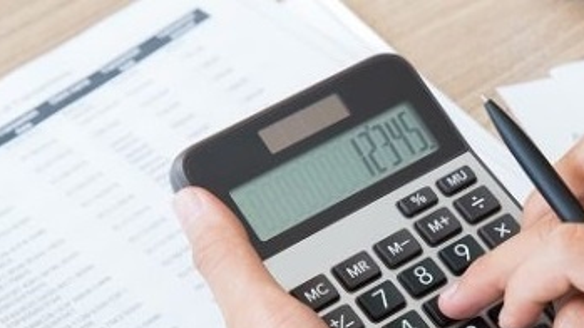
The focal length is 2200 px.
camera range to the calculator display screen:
0.799 m.
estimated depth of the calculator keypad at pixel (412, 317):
0.772 m.
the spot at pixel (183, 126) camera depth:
0.868 m.
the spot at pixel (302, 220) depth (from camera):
0.786 m.
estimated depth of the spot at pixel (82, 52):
0.892 m.
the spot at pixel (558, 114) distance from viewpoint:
0.883 m.
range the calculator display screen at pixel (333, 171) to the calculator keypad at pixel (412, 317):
0.065 m.
